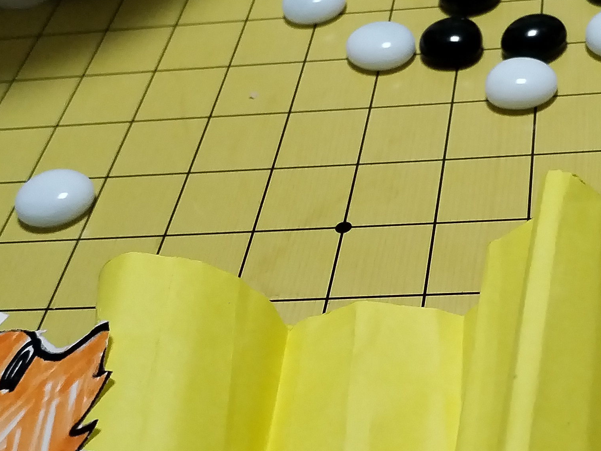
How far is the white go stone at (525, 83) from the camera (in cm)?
32.6
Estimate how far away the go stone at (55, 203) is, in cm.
31.9
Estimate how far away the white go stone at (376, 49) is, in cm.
34.3
